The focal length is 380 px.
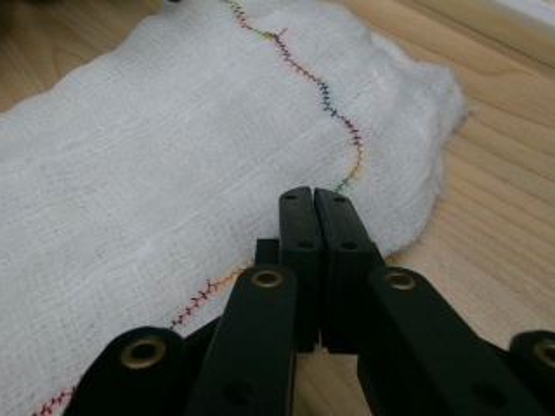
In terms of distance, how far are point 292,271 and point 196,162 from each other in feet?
0.245

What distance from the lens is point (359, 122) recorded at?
13.1 cm

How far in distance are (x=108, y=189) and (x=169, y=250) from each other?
0.034 metres

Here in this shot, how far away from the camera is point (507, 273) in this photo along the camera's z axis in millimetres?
110

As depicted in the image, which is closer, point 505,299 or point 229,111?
point 505,299

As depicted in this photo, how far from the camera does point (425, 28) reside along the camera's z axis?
16.4 centimetres

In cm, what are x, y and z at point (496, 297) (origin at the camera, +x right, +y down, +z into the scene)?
(6.3, 2.5, 10.6)

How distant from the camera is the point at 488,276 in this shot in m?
0.110

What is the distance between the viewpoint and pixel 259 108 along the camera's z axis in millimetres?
138

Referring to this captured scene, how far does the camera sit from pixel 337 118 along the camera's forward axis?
0.432ft

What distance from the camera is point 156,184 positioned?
128 millimetres

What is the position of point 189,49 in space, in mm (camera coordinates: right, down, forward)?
(-36, -65, 155)

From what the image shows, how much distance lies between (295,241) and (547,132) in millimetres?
114

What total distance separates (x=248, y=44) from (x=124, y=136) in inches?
2.45

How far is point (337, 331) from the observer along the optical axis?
7.8 cm

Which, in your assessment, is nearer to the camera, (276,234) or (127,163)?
(276,234)

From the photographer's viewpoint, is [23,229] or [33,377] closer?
[33,377]
